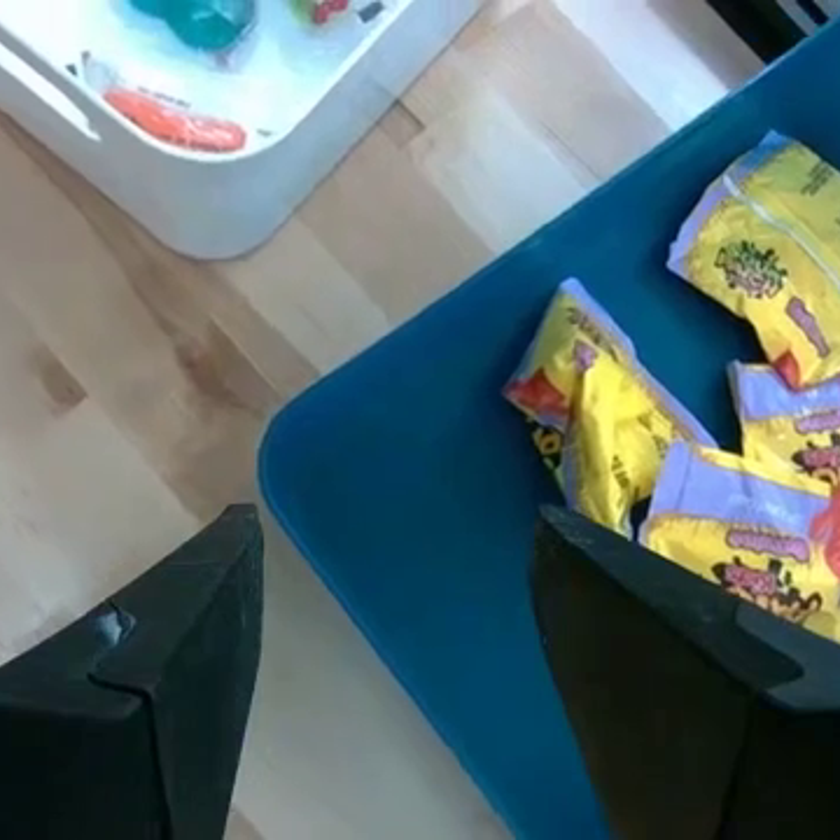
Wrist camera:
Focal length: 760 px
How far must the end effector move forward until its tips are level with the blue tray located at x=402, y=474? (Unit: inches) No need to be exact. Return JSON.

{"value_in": 5}

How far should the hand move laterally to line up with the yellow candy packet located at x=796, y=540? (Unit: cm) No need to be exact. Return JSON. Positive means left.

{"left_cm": -13}

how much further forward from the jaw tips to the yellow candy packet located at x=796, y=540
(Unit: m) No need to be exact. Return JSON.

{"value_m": 0.11}

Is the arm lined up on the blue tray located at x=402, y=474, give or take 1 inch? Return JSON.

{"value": false}

